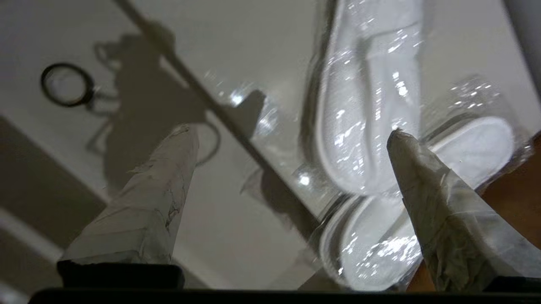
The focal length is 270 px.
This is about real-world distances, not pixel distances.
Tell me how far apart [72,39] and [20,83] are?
0.092m

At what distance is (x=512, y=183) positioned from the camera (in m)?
0.394

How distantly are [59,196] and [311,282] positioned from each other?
18.91 inches

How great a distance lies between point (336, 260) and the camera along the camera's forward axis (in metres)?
0.326

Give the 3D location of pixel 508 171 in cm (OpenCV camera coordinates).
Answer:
(35.3, 2.7, 40.5)

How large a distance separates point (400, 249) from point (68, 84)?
50.8 cm

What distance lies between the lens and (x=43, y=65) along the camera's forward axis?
1.230 ft

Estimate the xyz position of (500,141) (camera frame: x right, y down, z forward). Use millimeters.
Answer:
(309, -17, 366)

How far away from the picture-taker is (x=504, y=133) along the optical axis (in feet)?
1.202

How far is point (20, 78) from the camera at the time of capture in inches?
14.60

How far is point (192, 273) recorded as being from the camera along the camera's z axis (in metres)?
0.493

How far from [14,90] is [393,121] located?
1.640ft

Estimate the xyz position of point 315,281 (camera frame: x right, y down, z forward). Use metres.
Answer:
(0.089, 0.268, 0.569)

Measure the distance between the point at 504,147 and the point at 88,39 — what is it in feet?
1.975

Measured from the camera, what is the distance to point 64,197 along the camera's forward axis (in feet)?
1.361

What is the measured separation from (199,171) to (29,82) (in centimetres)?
26.5

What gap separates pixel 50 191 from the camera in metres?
0.408

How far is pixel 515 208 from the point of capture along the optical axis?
36.8cm
